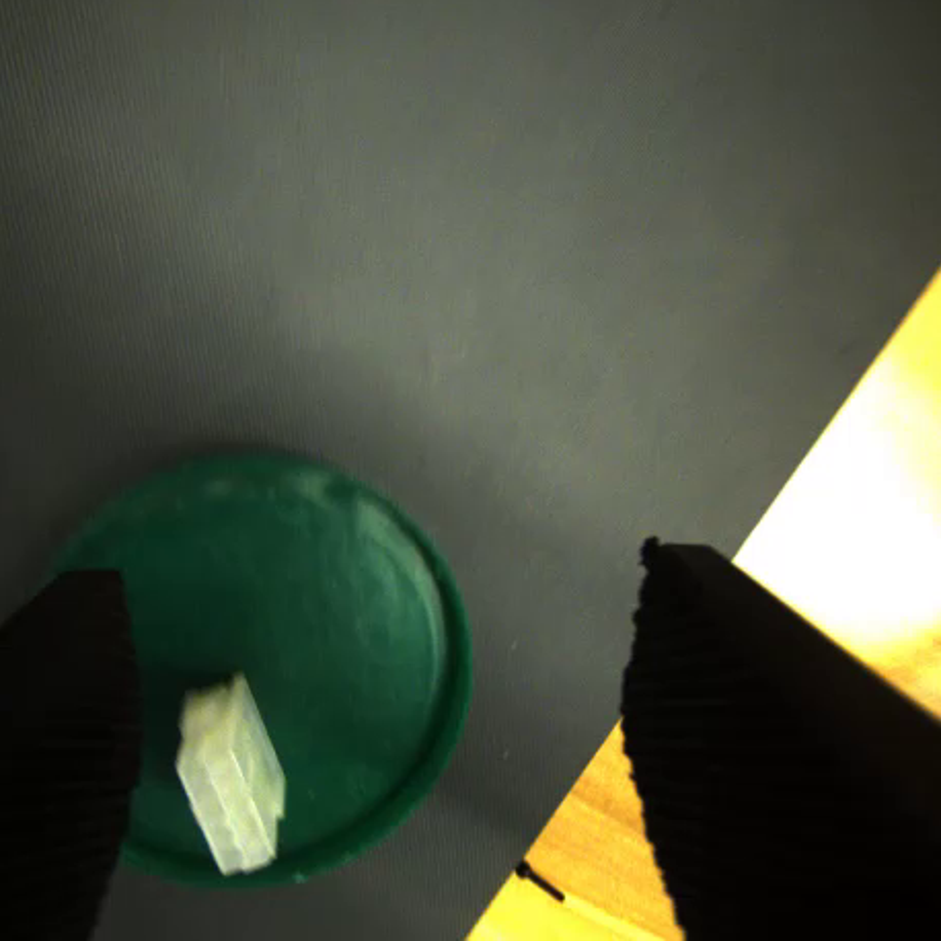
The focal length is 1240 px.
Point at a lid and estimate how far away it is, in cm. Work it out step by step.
Pixel: (335, 592)
Edges: (230, 454), (324, 871)
Apparent size = √((324 − 230)² + (871 − 454)²) = 427 px
Actual size ≈ 7.6 cm
Distance = focal length × actual size / apparent size = 1240 × 7.6 / 427 = 22.1 cm
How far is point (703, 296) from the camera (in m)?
0.210
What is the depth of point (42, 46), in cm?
19.0
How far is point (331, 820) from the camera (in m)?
0.220
